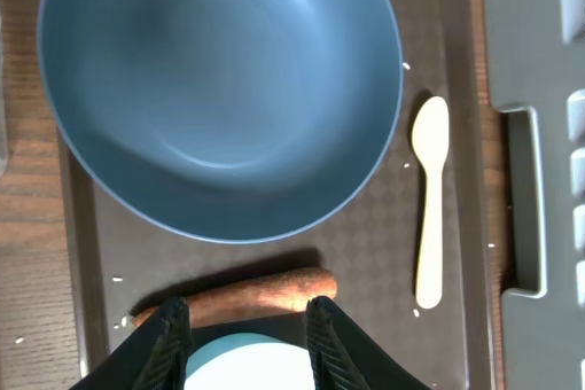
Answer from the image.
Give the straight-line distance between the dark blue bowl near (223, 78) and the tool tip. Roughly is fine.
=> 18 centimetres from the fingertips.
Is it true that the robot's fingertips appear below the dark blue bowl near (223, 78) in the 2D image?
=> Yes.
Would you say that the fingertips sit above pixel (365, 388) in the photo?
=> Yes.
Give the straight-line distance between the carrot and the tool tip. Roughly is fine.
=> 14 centimetres from the fingertips.
